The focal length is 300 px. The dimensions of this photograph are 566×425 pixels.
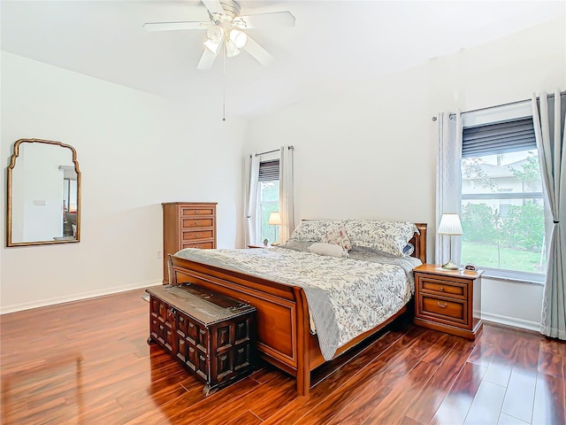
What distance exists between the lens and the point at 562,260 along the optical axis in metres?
2.57

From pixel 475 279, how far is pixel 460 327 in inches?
18.1

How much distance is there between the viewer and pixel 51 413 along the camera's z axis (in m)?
1.71

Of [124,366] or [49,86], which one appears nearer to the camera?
[124,366]

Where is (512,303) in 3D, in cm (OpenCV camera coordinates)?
(227, 90, 292)

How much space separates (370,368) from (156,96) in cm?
457

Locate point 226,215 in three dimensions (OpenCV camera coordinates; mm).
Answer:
(-1061, 59, 5578)

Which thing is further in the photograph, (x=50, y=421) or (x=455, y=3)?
(x=455, y=3)

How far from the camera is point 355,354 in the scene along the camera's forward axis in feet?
7.88

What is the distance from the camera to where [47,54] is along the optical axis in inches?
131

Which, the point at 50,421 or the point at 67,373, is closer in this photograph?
the point at 50,421

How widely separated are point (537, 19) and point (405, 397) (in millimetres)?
3417

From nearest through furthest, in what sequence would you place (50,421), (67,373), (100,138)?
(50,421) → (67,373) → (100,138)

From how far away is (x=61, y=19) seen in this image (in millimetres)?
2705

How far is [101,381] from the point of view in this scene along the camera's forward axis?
79.7 inches

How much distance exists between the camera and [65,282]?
12.2 feet

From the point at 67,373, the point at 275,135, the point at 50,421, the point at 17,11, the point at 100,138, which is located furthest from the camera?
the point at 275,135

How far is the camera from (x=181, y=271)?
3.10 meters

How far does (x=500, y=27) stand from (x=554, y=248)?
2.10 metres

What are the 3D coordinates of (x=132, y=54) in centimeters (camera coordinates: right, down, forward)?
(-169, -176, 330)

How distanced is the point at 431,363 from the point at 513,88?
272 centimetres

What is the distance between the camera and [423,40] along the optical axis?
2.99 meters

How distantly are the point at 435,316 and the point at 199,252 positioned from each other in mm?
2383
